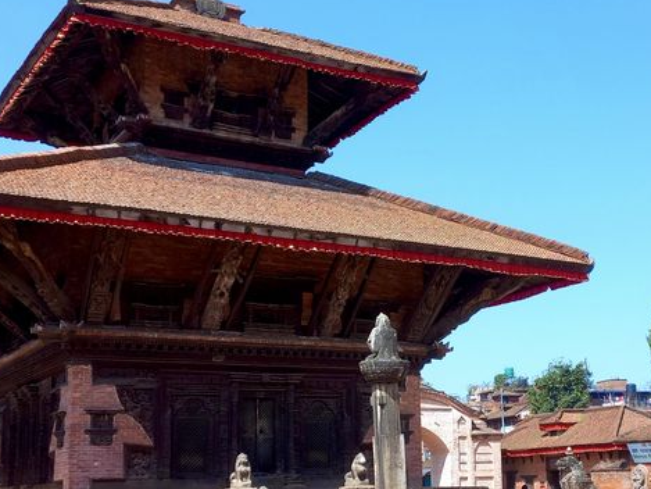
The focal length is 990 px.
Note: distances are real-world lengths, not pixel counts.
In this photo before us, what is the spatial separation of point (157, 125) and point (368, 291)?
5.33m

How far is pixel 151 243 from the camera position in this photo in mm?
17202

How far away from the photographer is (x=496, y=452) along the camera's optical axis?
56.9 metres

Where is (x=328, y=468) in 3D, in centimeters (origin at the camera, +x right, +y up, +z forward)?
(6, -432, 1893)

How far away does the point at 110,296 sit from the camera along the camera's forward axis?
17.1 m

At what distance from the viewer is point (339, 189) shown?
70.1ft

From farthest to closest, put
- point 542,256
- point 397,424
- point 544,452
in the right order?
point 544,452 > point 542,256 > point 397,424

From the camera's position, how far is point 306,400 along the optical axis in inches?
750

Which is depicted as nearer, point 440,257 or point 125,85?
point 440,257

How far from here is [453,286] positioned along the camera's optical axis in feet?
65.7

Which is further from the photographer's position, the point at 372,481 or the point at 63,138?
the point at 63,138

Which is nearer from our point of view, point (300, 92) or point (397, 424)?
point (397, 424)

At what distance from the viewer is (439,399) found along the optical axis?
55760mm

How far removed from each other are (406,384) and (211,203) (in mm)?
6967

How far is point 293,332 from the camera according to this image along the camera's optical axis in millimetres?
18792

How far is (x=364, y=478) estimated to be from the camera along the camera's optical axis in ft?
55.3

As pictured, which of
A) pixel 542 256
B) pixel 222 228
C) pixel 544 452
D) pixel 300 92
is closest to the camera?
pixel 222 228

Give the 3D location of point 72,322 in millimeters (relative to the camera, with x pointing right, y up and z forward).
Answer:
(-4132, -1315, 16880)

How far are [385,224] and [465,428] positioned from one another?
39879mm

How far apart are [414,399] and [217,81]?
8234 millimetres

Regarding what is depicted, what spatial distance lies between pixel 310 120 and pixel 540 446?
88.9ft

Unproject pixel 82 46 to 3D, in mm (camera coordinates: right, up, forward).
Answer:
(-4779, 3922, 20616)

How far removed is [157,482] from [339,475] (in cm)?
354
